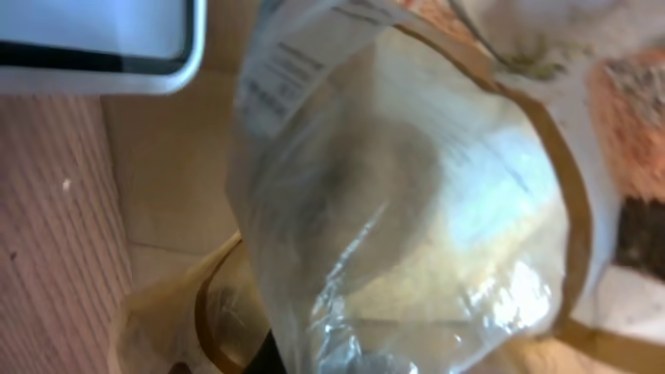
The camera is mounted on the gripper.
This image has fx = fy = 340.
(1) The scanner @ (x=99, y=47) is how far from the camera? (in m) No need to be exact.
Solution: Looks like 0.11 m.
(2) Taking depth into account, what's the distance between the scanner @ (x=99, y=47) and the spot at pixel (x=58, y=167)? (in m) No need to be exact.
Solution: roughly 0.11 m
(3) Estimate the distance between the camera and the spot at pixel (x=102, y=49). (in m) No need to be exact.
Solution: Roughly 0.11 m.
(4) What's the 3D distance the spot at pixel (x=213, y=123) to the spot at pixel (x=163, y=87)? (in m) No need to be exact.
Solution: It comes to 0.09 m.
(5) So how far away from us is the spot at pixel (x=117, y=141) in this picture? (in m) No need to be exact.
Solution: Estimated at 0.22 m.
